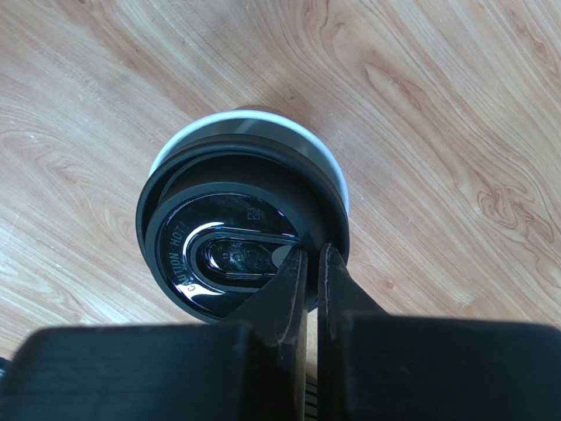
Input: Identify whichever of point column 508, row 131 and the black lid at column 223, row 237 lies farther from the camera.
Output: Point column 508, row 131.
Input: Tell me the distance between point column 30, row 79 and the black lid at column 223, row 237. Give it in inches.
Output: 6.9 inches.
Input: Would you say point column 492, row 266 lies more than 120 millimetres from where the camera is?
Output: Yes.
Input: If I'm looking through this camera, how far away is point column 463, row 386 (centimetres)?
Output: 2.9 centimetres.
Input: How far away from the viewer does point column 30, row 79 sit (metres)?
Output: 0.232 metres.
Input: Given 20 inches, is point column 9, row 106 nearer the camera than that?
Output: Yes.
